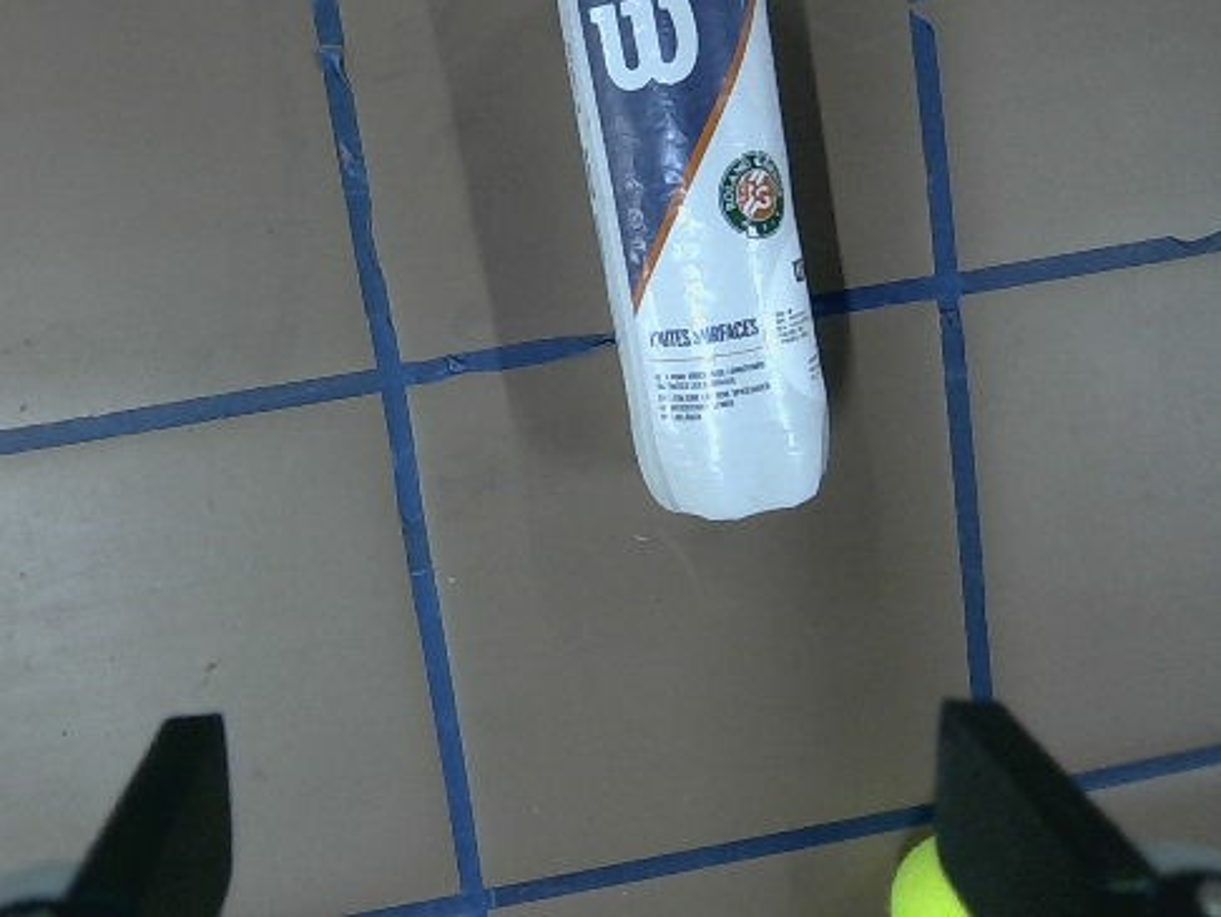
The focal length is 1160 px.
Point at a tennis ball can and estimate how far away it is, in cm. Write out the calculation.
Pixel: (697, 255)
Opposite edges: (598, 237), (792, 207)
Size in pixels = √((792 − 598)² + (237 − 207)²) = 196 px
Physical size ≈ 7.0 cm
Distance = focal length × physical size / size in pixels = 1160 × 7.0 / 196 = 41.4 cm
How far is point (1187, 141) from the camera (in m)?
0.49
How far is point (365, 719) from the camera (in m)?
0.50
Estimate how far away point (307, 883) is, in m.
0.51
